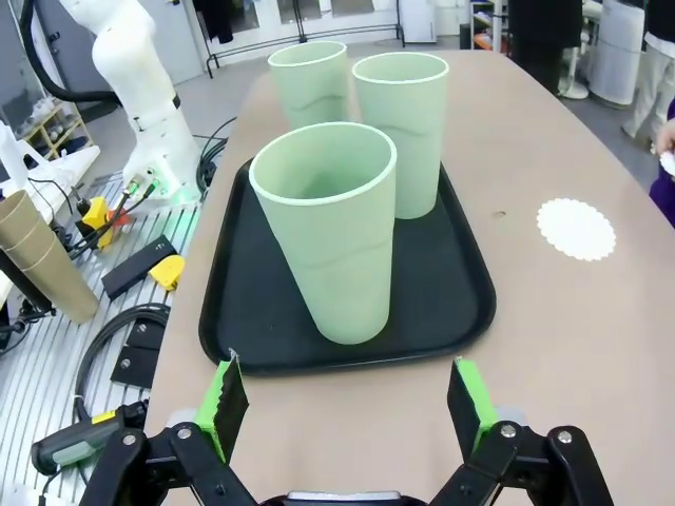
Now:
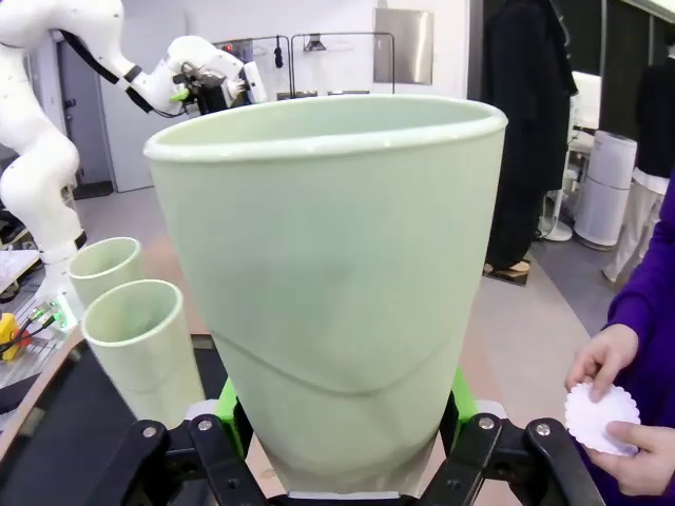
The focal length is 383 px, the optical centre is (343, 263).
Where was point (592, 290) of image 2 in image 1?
[612, 143]
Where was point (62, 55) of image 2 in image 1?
out of view
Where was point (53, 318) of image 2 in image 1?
[153, 187]
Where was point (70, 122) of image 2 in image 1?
[57, 55]
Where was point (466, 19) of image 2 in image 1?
out of view
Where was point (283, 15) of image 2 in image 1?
out of view
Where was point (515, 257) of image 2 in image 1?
hidden
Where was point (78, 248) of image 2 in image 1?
[176, 107]
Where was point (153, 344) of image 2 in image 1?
[443, 82]
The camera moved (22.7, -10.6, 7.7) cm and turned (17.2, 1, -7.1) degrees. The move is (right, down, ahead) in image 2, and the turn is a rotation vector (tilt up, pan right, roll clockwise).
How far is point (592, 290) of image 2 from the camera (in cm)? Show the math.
Match in image 1: (612, 143)
Lens distortion: too large to triangulate
Depth by eye ~ 197.1 cm
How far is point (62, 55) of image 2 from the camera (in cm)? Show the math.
Match in image 1: out of view, so can't triangulate
Depth by eye ~ 332.3 cm
